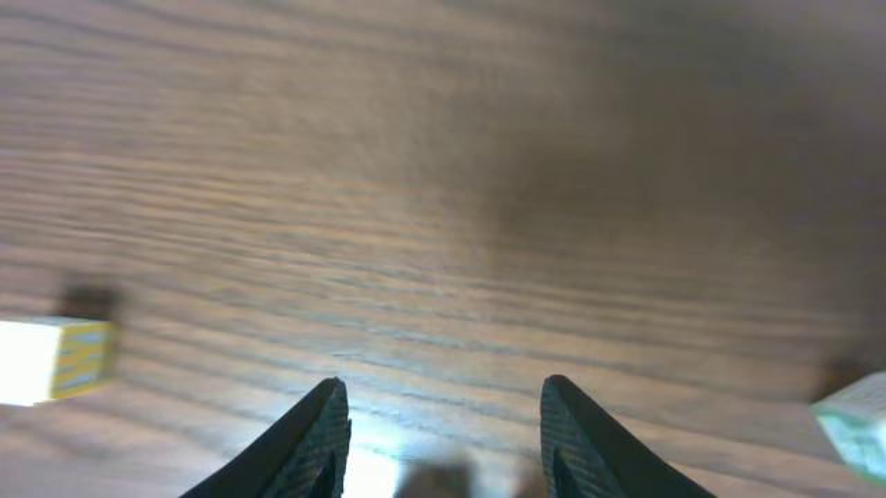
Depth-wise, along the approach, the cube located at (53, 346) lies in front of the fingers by 7 cm.
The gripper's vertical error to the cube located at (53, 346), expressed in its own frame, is 4 cm down.
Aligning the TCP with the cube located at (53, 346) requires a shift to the left.
